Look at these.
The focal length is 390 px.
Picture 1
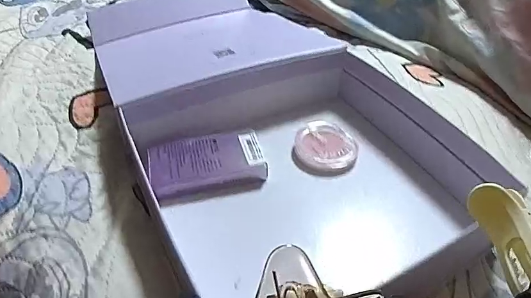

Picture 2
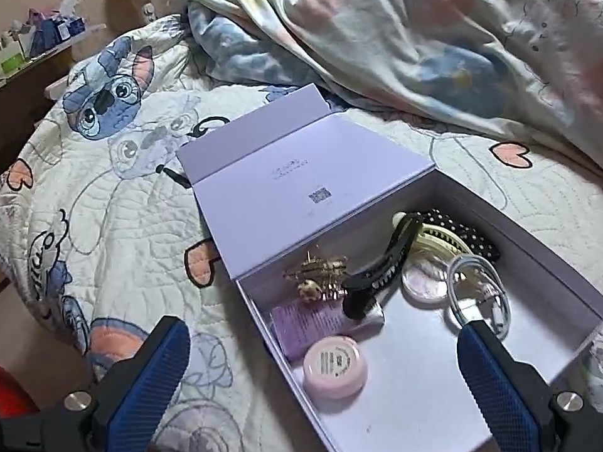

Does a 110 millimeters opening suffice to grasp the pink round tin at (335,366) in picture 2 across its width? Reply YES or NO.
YES

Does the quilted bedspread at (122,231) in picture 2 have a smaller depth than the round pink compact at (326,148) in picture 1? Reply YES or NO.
NO

